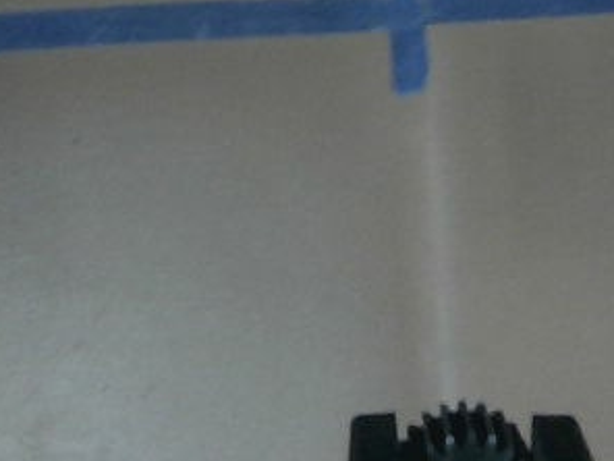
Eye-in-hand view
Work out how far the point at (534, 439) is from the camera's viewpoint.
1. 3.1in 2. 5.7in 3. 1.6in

2

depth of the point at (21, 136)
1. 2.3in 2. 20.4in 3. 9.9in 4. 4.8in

3

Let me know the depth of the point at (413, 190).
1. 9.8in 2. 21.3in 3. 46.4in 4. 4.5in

1

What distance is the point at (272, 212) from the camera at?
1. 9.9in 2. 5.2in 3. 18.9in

1

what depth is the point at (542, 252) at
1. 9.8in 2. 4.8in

1

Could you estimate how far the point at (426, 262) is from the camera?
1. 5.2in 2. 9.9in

2

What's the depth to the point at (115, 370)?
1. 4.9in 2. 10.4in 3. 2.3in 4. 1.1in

2

